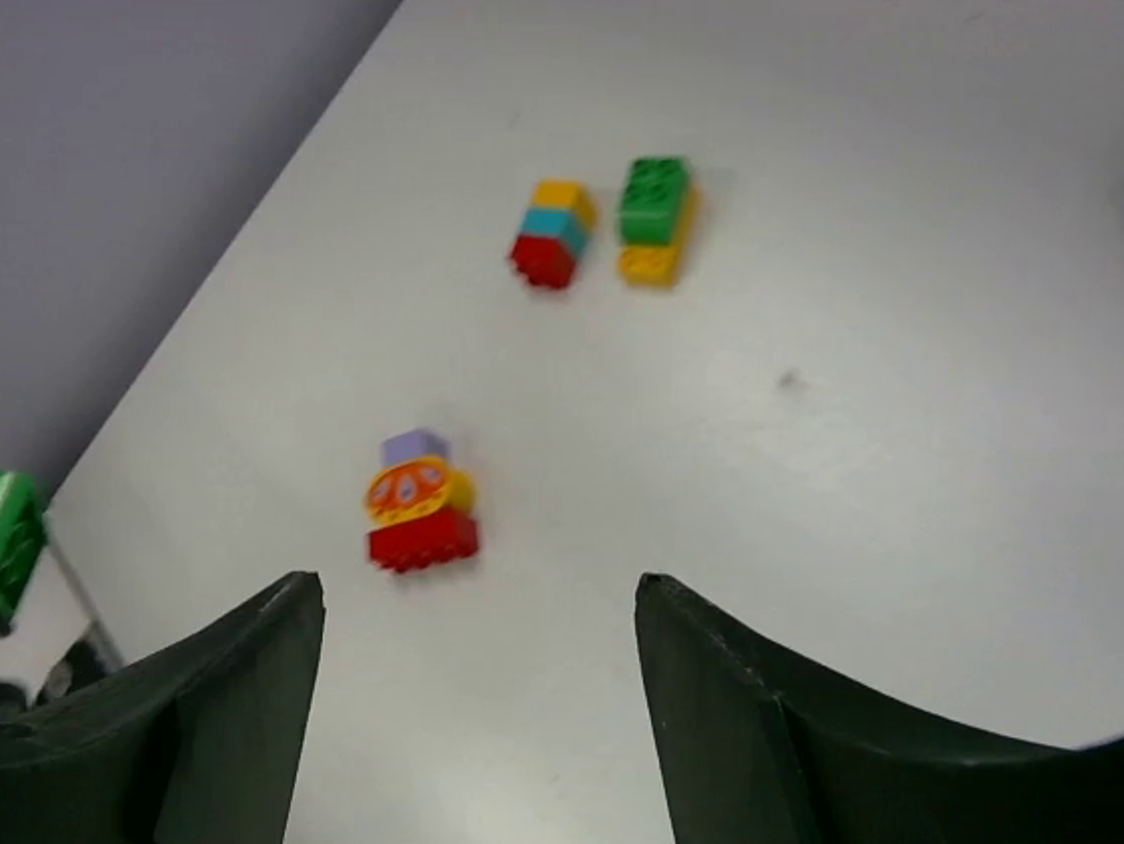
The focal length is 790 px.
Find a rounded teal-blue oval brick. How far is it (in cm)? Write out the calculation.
Position in the image: (543, 221)
Edge pixels: (528, 214), (586, 240)
Size in the image = sqrt((586 - 528)**2 + (240 - 214)**2) = 64 px
Real size ~ 4.1 cm
Depth = focal length * real size / size in the image = 790 * 4.1 / 64 = 50.6 cm
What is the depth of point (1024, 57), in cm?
41.4
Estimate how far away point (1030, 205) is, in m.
0.392
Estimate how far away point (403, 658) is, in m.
0.490
